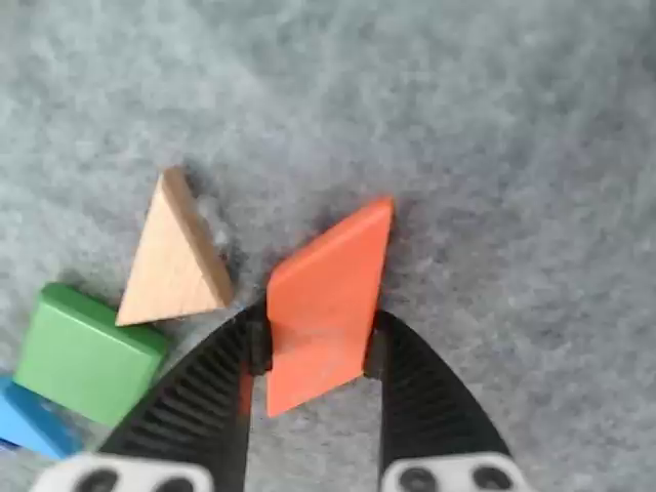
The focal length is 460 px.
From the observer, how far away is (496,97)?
93 mm

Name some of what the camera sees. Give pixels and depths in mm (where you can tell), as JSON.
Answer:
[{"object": "blue triangle", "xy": [30, 424], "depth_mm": 146}, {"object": "green square", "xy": [85, 354], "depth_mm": 131}, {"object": "orange parallelogram", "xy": [325, 299]}, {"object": "plain wooden triangle", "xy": [175, 257], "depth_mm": 114}]

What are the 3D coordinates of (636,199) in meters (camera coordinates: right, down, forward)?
(0.067, -0.009, 0.100)

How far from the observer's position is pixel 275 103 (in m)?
0.099

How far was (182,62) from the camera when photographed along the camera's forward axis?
97mm

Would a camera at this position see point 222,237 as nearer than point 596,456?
Yes

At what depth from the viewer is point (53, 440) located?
0.493ft

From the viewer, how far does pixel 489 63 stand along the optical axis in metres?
0.090

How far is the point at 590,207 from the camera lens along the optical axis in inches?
4.03

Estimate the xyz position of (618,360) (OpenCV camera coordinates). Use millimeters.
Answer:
(77, 31, 121)

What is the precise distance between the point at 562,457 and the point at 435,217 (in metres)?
0.091

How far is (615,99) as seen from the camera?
91mm

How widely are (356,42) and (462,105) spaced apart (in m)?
0.025

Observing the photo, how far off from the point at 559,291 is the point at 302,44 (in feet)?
0.272

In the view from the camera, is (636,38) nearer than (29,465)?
Yes

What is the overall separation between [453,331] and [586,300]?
33mm

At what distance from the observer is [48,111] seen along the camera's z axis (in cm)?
10.6
